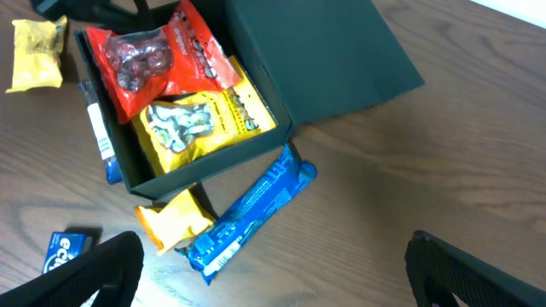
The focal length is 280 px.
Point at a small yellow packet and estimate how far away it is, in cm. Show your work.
Location: (175, 223)
Edge pixels: (146, 232), (198, 204)
Size in the image = sqrt((198 - 146)^2 + (232 - 204)^2) = 59 px
True size: about 6.5 cm
Depth = focal length * true size / size in the image = 280 * 6.5 / 59 = 30.8 cm
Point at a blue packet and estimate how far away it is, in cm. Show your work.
Location: (291, 174)
Edge pixels: (192, 267), (301, 162)
Size in the image = sqrt((301 - 192)^2 + (267 - 162)^2) = 151 px
True size: about 17.0 cm
Depth = focal length * true size / size in the image = 280 * 17.0 / 151 = 31.5 cm
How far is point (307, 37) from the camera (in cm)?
40.3
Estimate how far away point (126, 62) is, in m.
0.299
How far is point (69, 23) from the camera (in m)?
0.393
